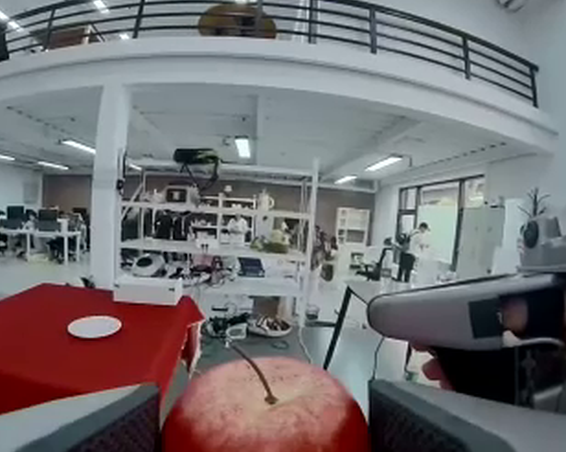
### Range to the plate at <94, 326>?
26.8 inches

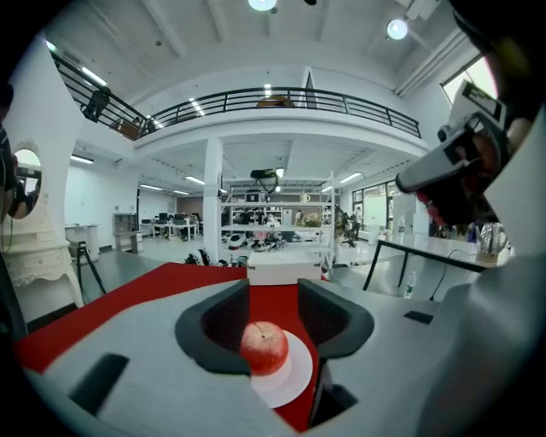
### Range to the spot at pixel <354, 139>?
77.1 inches

